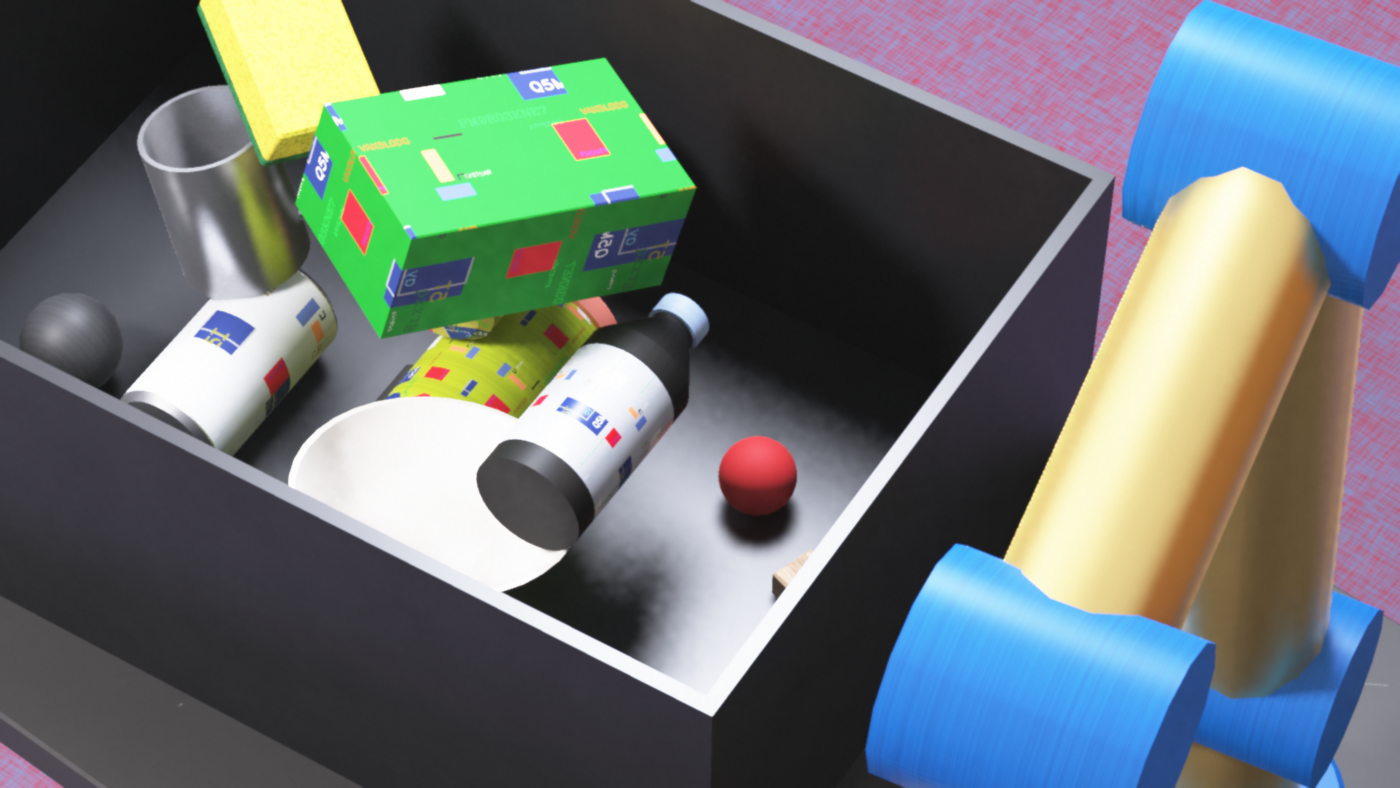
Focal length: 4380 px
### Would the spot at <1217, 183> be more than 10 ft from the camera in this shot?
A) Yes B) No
B

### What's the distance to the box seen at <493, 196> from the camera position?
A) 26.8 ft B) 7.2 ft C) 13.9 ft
B

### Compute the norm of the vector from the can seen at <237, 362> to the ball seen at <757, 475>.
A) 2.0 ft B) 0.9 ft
B

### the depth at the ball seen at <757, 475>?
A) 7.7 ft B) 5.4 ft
A

